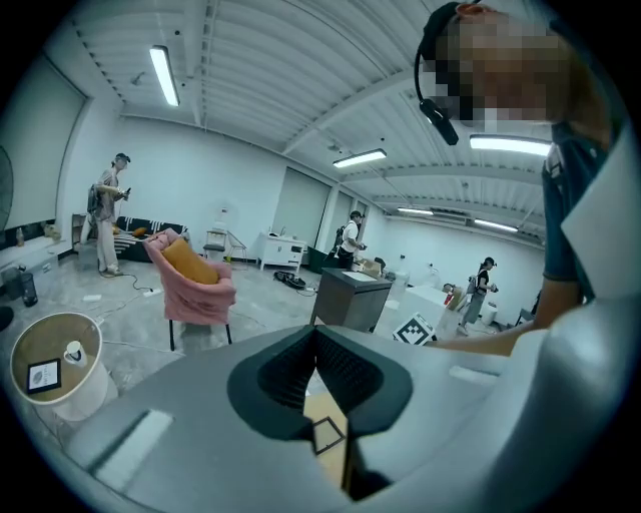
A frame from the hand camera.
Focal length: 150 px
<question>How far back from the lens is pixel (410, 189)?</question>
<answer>About 373 centimetres.</answer>
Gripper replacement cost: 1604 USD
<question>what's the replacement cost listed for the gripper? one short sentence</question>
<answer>The gripper replacement cost is 1604 USD.</answer>
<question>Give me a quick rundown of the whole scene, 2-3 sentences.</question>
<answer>A fisheye view of a large white room with a ribbed ceiling, strip lights and a pale grey floor. Furniture is spread around, including a pink armchair with an orange cushion, a round side table holding a mug, a striped couch and some cabinets. Three people stand farther back, and another person wearing a headset is close to the camera at the upper right.</answer>
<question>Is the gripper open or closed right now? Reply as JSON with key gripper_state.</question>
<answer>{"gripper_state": "open"}</answer>
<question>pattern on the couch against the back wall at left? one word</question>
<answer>Striped</answer>
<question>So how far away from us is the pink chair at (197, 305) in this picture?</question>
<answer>About 89 centimetres from the camera.</answer>
